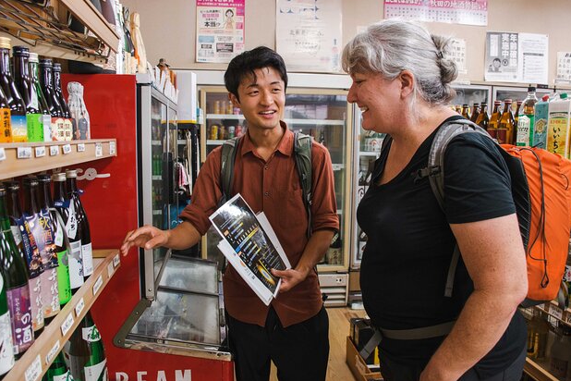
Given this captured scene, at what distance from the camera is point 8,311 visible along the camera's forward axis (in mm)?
871

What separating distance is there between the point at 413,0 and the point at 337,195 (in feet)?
7.40

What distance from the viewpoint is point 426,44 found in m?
1.20

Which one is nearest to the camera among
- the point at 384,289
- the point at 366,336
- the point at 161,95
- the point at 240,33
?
the point at 384,289

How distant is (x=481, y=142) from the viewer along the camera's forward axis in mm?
1053

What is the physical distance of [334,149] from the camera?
183 inches

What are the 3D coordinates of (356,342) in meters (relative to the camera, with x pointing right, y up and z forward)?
(0.50, -1.08, 3.08)

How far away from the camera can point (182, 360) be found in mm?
1799

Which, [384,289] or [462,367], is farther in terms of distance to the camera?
[384,289]

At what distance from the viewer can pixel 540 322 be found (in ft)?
8.13

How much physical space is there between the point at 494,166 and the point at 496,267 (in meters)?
0.24

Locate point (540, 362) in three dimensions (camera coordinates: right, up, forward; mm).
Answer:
(1396, -936, 2354)

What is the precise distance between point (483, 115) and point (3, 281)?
7.97 ft

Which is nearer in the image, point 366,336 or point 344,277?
point 366,336

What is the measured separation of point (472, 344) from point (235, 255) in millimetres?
793

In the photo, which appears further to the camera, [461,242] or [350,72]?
[350,72]

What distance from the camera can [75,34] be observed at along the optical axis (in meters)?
1.39

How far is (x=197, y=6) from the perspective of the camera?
4.31 meters

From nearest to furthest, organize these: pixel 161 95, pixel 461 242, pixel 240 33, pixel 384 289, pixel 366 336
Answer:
pixel 461 242 < pixel 384 289 < pixel 161 95 < pixel 366 336 < pixel 240 33

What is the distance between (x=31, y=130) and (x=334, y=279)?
370 centimetres

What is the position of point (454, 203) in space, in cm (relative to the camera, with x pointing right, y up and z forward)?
(40, -3, 103)

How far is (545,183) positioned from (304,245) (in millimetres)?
926

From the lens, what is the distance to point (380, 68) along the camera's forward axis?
1.20 meters
